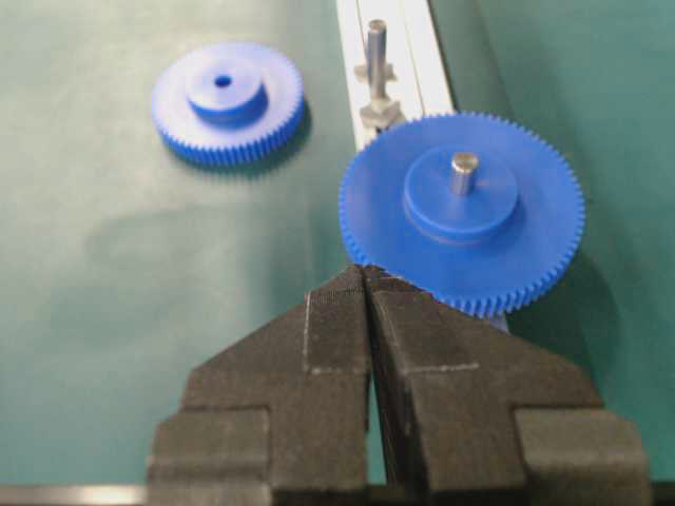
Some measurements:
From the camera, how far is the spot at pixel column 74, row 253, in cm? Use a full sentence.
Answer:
Relative to the camera, the spot at pixel column 74, row 253 sits at a depth of 43.1 cm.
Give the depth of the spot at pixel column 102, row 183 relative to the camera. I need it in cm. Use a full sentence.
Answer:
The spot at pixel column 102, row 183 has a depth from the camera of 46.0 cm.
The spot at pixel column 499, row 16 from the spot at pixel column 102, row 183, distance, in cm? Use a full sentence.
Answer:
Between the spot at pixel column 499, row 16 and the spot at pixel column 102, row 183, the distance is 32.1 cm.
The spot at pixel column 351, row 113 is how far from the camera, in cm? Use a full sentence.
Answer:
The spot at pixel column 351, row 113 appears at a camera distance of 48.2 cm.
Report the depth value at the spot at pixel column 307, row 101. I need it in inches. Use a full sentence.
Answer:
The camera sees the spot at pixel column 307, row 101 at a depth of 19.4 in.
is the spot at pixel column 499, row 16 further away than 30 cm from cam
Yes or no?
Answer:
yes
